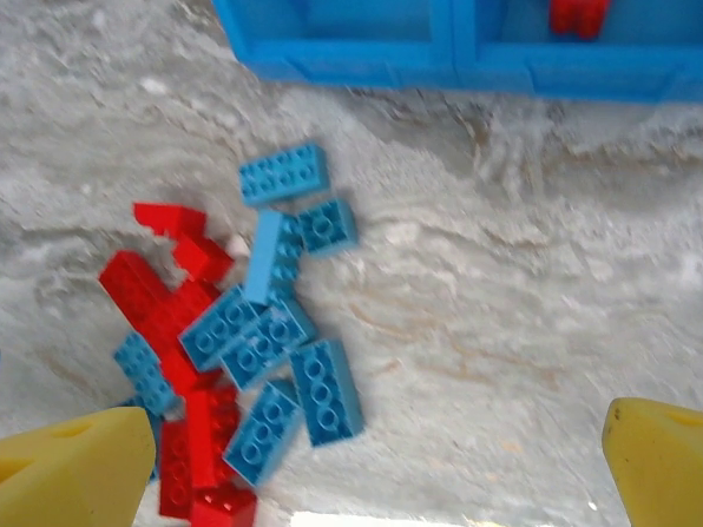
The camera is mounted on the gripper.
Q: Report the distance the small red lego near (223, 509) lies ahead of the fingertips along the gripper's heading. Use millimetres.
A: 131 mm from the fingertips.
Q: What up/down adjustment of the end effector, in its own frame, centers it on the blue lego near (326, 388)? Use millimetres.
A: The TCP, moving up or down in the gripper's frame to center on the blue lego near (326, 388), needs to go 138 mm down.
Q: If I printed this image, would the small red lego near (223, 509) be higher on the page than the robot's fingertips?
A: No.
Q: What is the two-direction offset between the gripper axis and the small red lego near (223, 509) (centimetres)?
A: The sideways and vertical offset from the gripper's axis to the small red lego near (223, 509) is 9.9 cm to the left and 21.2 cm down.
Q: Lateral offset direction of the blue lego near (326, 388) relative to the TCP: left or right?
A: The answer is left.
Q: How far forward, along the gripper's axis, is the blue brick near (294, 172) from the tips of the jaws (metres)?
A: 0.252 m along the approach axis.
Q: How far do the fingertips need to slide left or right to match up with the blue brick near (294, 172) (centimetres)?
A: Should be 5.6 cm to the left.
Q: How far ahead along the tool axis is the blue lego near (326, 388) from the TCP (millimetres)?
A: It's 165 mm.
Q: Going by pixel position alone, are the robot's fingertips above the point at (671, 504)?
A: Yes.
